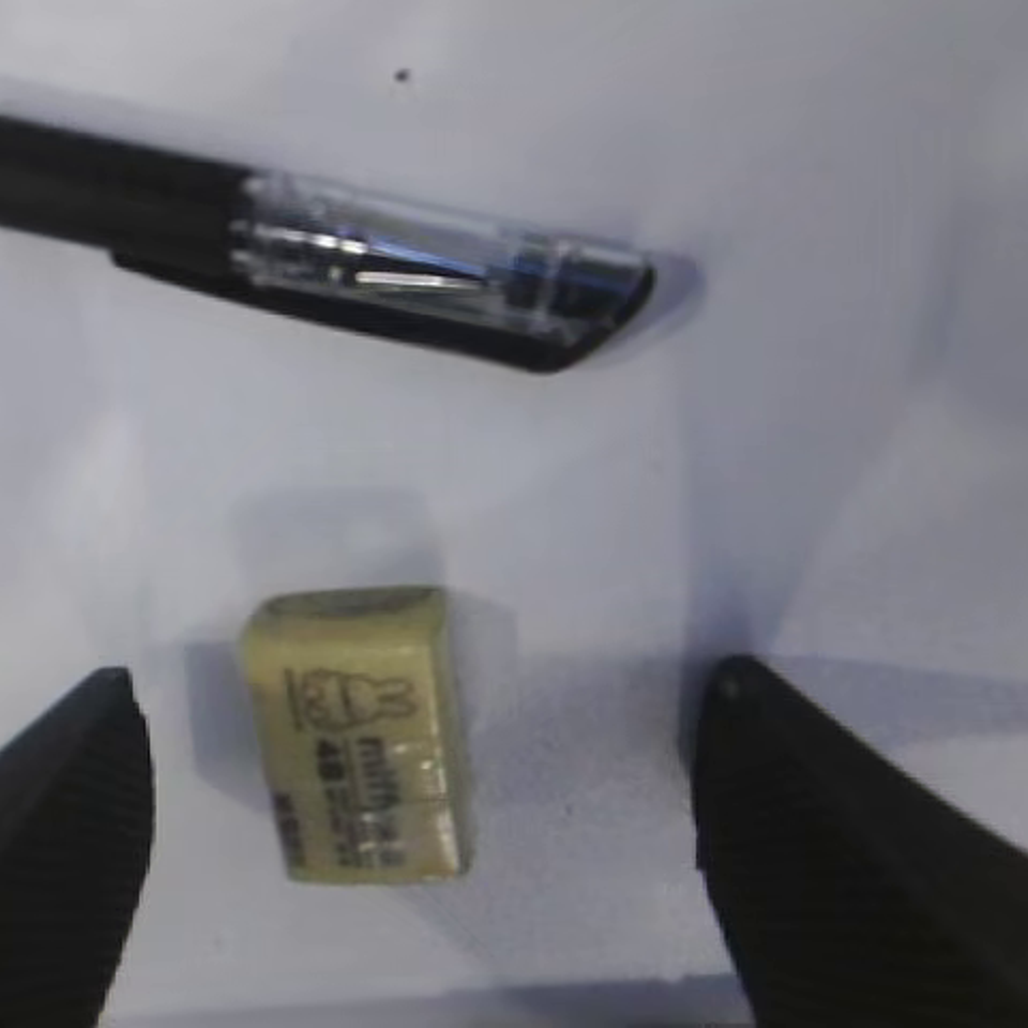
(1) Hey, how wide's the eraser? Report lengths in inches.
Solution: About 0.9 in.
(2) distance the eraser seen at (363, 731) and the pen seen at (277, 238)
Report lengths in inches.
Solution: About 2.0 in.
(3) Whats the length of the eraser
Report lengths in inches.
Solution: About 1.3 in.
